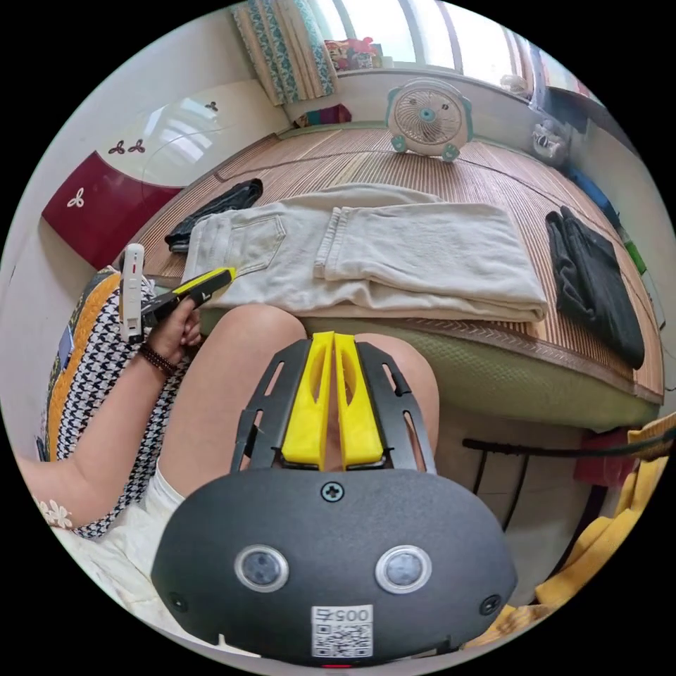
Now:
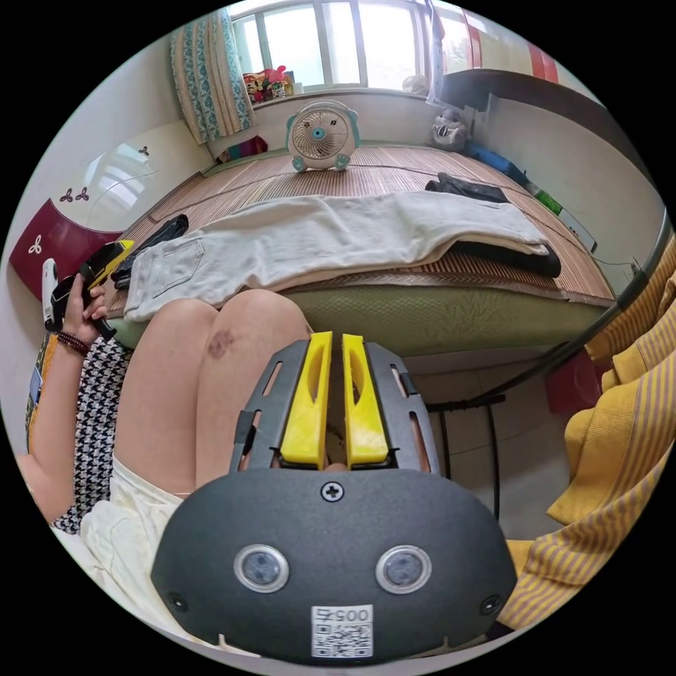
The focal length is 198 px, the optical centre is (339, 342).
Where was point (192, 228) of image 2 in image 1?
[268, 197]
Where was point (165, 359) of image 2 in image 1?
[235, 395]
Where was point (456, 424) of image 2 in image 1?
[493, 467]
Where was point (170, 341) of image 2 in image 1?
[241, 371]
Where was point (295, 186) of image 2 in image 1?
[397, 170]
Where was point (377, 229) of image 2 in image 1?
[508, 266]
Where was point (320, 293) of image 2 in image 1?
[437, 337]
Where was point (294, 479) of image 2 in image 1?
on the gripper
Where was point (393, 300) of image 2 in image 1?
[511, 368]
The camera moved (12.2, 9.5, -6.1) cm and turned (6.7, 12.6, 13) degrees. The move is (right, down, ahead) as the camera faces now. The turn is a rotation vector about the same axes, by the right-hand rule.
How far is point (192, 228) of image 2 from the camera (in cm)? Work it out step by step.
In image 1: (268, 197)
Lens distortion: too large to triangulate
Estimated depth ≈ 58.5 cm
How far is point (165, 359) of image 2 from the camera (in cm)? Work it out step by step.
In image 1: (235, 395)
Lens distortion: too large to triangulate
Estimated depth ≈ 24.1 cm
